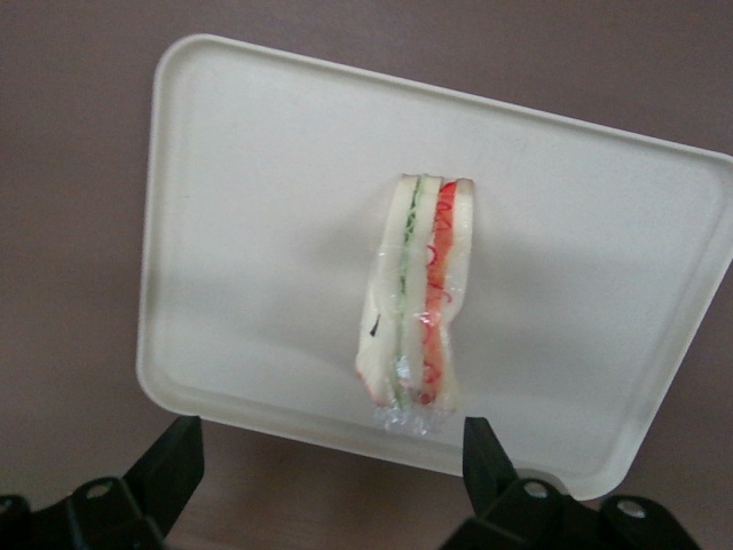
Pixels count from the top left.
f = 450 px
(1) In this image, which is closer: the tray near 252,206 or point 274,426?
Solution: tray near 252,206
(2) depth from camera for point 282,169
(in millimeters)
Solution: 292
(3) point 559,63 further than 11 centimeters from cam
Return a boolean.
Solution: True
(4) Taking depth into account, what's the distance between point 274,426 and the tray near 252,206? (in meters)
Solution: 0.173
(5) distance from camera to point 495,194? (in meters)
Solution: 0.289
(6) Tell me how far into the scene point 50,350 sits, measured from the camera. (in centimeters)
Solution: 34.4
